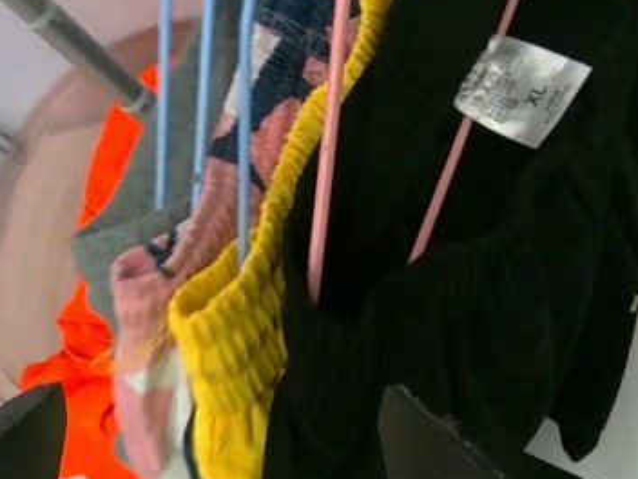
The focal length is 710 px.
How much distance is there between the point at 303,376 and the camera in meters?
0.235

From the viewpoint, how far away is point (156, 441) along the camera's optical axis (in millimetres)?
262

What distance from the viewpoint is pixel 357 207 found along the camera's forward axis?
263 mm

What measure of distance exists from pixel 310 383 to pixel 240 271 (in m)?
0.045

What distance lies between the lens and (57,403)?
0.127 metres

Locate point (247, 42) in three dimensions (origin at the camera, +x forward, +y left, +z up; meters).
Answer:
(0.260, 0.025, 0.072)

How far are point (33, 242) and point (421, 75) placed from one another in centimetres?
61.5

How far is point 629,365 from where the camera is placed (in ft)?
1.679

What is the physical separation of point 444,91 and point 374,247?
0.220 ft

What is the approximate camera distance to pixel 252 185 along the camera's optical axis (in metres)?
0.260

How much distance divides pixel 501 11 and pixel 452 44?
29mm

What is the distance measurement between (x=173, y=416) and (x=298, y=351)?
6.1 cm

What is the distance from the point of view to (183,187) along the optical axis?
271mm

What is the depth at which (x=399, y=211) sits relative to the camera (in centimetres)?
27.3

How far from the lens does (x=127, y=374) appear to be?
0.820 feet

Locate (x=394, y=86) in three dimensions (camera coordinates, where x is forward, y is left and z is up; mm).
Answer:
(272, -28, 58)

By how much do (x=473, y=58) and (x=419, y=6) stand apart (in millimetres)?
32

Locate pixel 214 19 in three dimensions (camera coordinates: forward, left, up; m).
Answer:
(0.274, 0.039, 0.085)
